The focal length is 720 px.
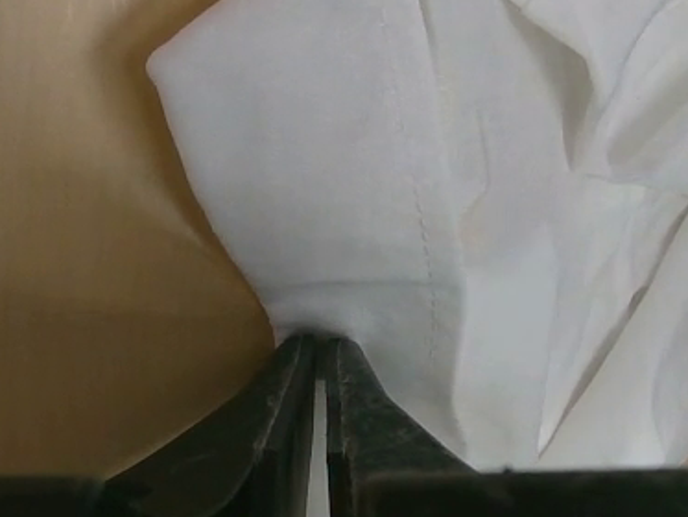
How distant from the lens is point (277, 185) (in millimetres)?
129

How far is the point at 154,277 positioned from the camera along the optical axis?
0.417ft

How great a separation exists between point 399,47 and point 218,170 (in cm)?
4.0

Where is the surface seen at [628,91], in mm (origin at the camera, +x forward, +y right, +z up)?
(185, 73, 43)

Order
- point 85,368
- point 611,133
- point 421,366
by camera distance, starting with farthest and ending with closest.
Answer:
point 611,133 → point 421,366 → point 85,368

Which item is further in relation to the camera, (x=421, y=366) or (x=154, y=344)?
(x=421, y=366)

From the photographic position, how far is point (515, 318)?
169 millimetres

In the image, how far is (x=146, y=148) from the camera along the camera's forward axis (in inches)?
4.71

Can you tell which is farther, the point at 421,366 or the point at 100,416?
the point at 421,366

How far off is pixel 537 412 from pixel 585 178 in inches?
2.44

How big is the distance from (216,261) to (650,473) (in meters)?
0.107

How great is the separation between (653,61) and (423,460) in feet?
0.496

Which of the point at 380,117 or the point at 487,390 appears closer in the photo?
the point at 380,117

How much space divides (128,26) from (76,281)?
0.136 feet

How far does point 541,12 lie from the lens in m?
0.156

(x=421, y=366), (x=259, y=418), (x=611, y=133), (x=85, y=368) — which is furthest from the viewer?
(x=611, y=133)

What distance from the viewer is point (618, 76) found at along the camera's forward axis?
7.11 inches

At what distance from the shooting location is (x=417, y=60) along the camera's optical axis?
5.29 inches

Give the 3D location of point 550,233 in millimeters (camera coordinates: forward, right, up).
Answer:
(175, 50, 6)

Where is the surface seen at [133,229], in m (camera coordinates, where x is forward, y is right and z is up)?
(0.122, -0.035, 0.005)

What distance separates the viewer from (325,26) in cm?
12.4

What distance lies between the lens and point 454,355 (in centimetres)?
15.6
